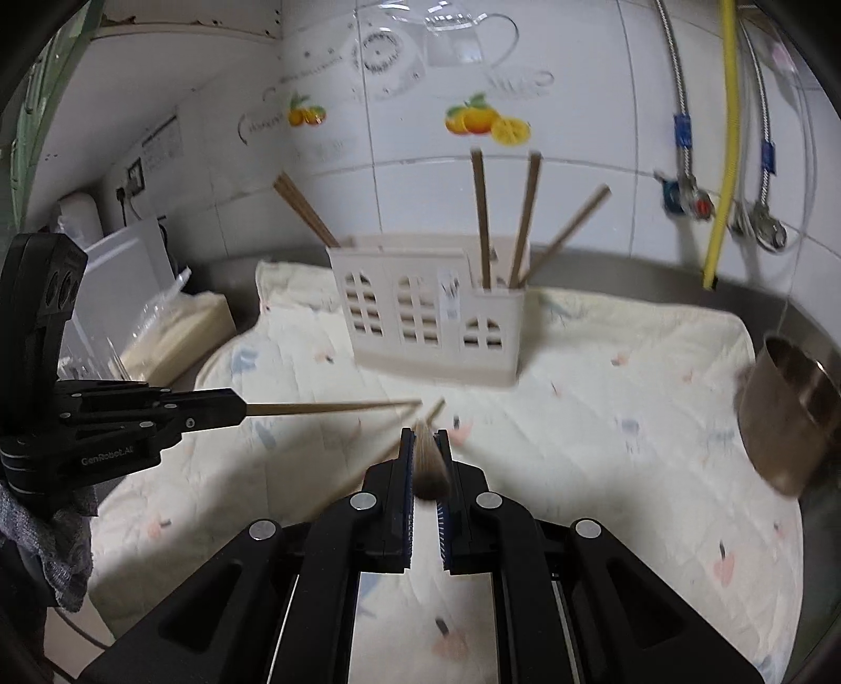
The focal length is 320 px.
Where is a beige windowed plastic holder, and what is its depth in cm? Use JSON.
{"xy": [416, 305], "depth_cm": 29.8}
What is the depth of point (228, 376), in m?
0.374
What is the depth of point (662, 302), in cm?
32.2
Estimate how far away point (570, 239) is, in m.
0.348
